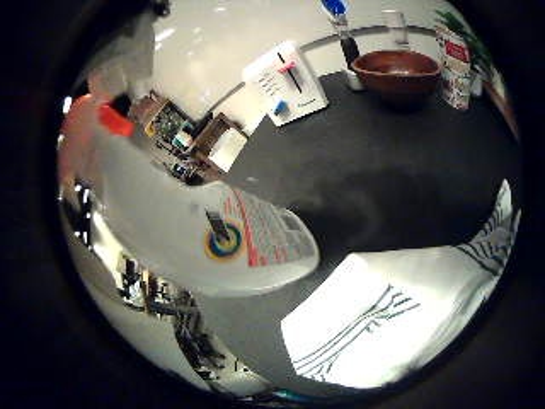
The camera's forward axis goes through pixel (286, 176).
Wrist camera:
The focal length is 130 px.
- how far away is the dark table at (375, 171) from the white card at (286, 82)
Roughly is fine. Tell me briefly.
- Best guess: 26 cm.
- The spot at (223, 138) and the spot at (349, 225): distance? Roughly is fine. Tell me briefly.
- 100 cm or so.
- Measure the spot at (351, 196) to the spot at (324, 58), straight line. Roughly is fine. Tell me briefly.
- I get 57 cm.
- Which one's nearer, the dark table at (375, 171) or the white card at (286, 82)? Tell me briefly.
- I'd say the dark table.
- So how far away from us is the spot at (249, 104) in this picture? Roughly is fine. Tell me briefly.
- Roughly 85 cm from the viewpoint.
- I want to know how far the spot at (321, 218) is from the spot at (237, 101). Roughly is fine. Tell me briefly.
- It's about 102 cm.
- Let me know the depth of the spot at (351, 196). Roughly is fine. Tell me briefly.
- It's roughly 17 cm from the lens.
